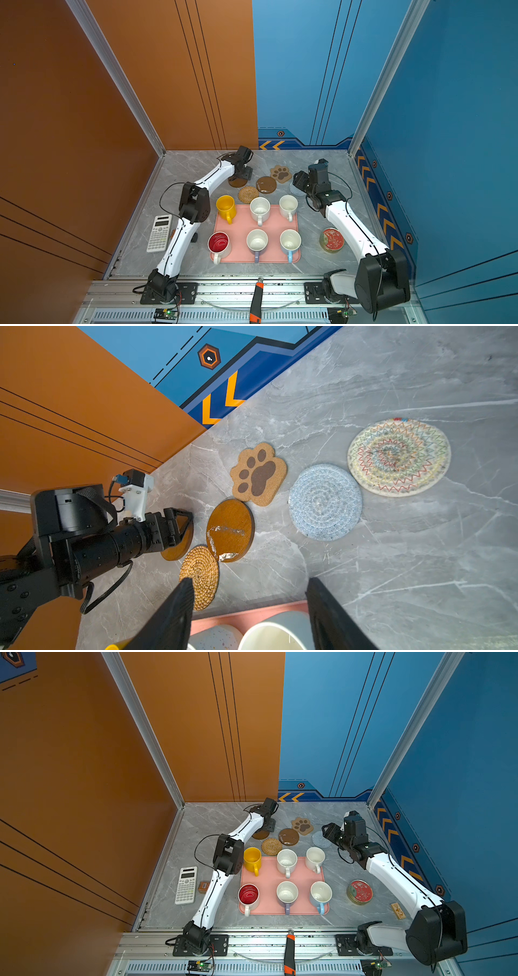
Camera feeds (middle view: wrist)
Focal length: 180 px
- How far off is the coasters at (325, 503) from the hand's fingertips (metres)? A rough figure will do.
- 0.20 metres.
